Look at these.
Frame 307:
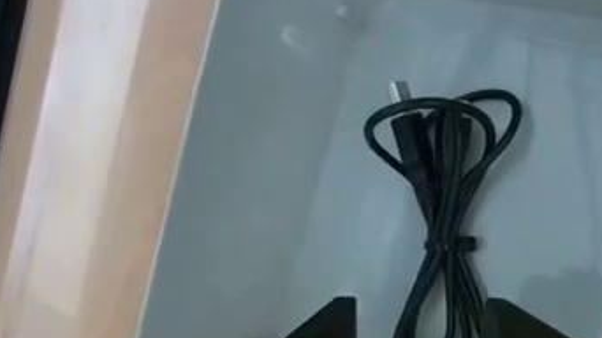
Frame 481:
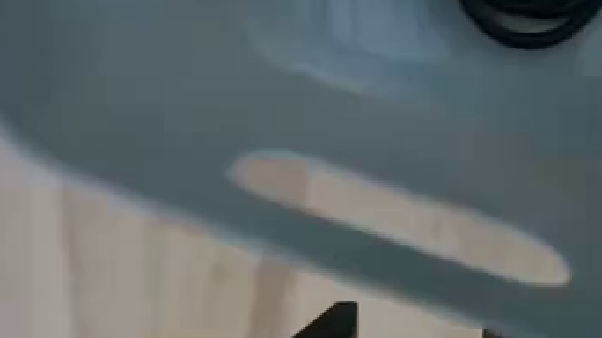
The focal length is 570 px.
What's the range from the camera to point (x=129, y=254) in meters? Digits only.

0.190

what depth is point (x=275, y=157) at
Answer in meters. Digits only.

0.164

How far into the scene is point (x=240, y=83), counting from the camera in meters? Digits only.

0.161

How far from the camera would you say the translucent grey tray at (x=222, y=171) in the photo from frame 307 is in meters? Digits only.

0.210

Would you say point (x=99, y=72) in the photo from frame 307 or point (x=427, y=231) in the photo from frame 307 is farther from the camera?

point (x=99, y=72) in the photo from frame 307

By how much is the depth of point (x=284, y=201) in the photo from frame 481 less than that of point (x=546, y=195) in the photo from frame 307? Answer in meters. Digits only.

0.039

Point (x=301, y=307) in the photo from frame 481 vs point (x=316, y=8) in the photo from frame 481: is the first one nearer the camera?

no

